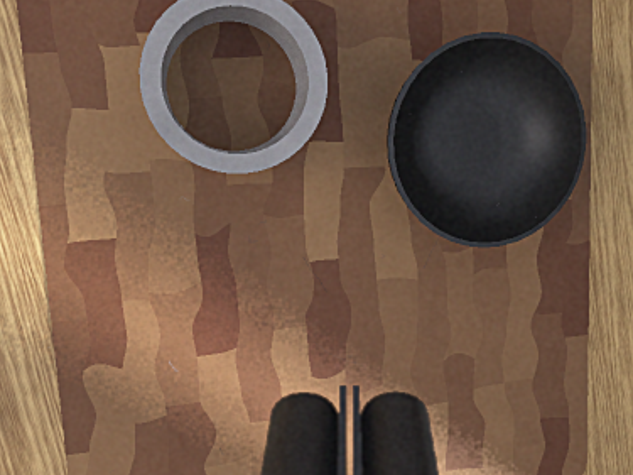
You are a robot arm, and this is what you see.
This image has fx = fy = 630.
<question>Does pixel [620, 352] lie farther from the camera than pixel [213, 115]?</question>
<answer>Yes</answer>
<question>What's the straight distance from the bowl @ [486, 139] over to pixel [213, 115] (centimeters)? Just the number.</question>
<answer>17.5</answer>
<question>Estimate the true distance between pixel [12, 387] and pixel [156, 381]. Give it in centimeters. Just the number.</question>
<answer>8.1</answer>
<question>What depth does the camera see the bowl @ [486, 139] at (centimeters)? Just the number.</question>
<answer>40.3</answer>
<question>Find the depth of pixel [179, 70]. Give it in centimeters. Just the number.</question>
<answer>36.8</answer>
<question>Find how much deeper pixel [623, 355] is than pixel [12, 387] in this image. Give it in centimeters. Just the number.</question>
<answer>7.1</answer>
